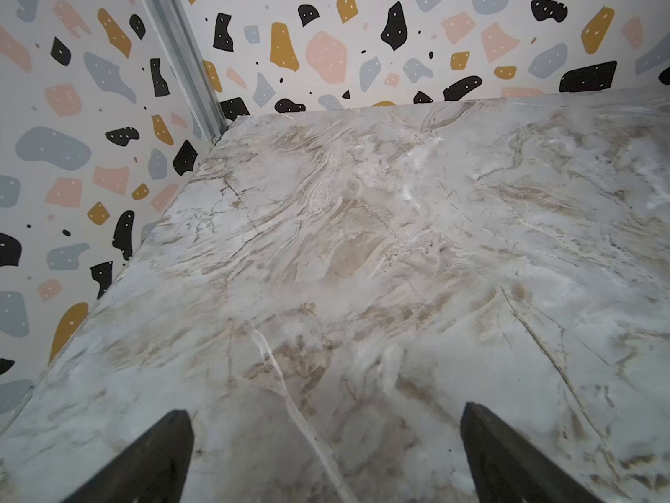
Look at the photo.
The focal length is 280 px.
camera range to the surface at (86, 184): 30.1 cm
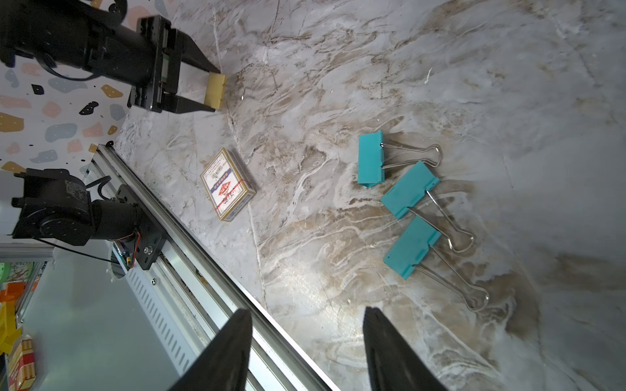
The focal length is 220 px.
camera range to the surface at (457, 158): 20.6 cm
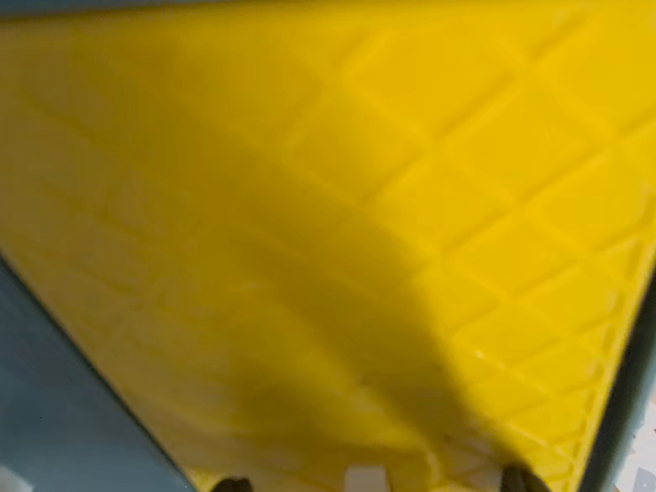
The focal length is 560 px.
camera range to the surface at (477, 350): 7.1 cm
